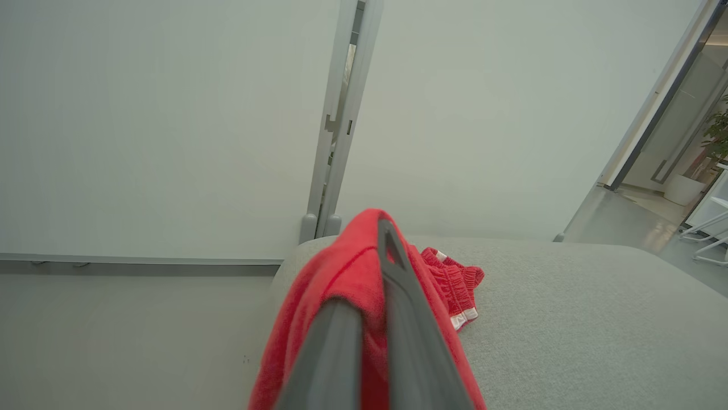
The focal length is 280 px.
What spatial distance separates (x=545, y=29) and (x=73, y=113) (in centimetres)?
107.4

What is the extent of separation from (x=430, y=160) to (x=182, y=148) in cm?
61.5

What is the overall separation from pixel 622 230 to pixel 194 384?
10.004 feet

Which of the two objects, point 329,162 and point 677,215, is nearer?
point 329,162

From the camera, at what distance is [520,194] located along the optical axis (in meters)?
0.951

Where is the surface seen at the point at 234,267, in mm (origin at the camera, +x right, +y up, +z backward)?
(-384, -190, -827)

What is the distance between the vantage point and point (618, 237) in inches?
82.58

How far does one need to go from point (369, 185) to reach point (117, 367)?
0.673 metres

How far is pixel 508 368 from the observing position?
314mm

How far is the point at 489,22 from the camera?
2.128 feet

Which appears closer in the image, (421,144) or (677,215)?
(421,144)

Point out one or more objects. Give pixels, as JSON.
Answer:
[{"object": "red cloth", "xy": [350, 275]}]

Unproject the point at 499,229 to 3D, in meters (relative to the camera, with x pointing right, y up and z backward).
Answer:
(0.494, -0.095, -1.008)

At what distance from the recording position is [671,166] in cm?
345.1

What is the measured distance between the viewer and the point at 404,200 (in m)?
0.831

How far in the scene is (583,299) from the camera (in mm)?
472

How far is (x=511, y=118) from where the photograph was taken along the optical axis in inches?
31.19

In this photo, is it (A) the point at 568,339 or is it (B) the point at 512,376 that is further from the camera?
(A) the point at 568,339
